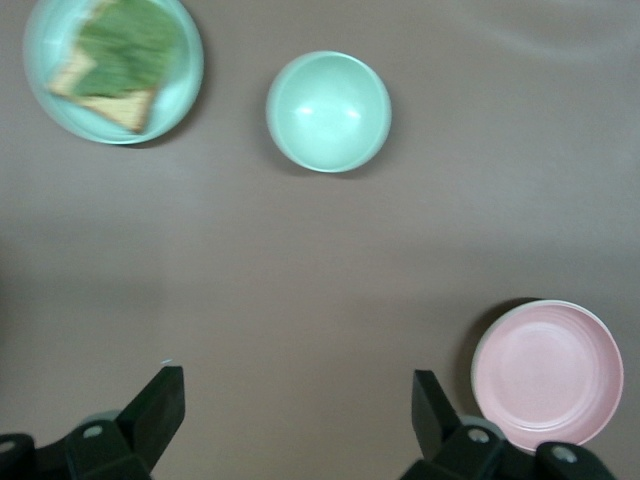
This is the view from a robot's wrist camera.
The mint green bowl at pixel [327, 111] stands 5.1cm high.
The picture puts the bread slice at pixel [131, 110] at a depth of 46.4cm.
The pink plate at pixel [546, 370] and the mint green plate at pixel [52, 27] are 75.8cm apart.
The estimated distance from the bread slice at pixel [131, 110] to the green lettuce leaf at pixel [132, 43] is 7.6cm.
